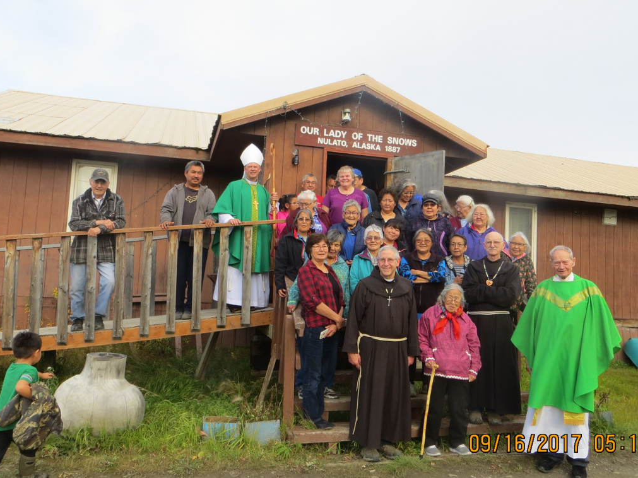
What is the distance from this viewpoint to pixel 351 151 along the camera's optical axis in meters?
6.50

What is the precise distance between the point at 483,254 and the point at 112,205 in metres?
3.74

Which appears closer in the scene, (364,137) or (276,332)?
(276,332)

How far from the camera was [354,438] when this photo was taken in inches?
161

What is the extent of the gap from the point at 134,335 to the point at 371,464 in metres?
2.52

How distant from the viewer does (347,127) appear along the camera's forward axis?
6.49m

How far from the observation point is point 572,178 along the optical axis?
1080 centimetres

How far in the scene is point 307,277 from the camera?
13.9 feet

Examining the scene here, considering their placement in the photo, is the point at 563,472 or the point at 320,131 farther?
the point at 320,131

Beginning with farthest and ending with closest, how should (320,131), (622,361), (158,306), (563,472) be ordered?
(622,361) → (158,306) → (320,131) → (563,472)

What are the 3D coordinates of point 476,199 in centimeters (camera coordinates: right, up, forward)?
(299, 75, 940)

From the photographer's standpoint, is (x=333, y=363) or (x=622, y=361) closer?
(x=333, y=363)

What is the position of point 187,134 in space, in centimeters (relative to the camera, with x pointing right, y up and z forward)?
(-226, 181, 855)

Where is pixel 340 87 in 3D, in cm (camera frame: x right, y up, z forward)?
(27, 192, 630)

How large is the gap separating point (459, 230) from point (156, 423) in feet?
11.5

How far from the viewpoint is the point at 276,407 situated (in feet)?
15.9

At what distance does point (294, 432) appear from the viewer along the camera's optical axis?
165 inches

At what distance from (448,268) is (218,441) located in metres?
2.62

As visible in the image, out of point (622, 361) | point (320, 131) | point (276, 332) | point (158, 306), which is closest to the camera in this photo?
point (276, 332)

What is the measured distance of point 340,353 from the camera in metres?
5.27

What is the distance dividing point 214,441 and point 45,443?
136 centimetres

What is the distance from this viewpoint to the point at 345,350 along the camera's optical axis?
4.12m

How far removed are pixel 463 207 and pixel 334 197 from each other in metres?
1.46
